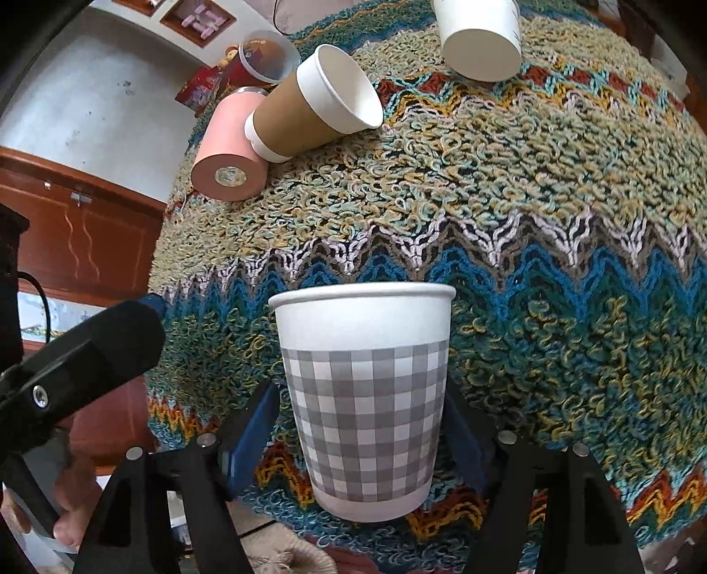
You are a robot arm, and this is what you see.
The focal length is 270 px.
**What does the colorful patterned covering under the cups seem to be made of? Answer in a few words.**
Knitted yarn

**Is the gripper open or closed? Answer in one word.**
Open

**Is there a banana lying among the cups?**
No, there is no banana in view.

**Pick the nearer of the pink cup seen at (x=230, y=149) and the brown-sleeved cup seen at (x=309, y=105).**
The brown-sleeved cup is nearer the lens.

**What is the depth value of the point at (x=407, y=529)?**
About 4.6 inches from the camera.

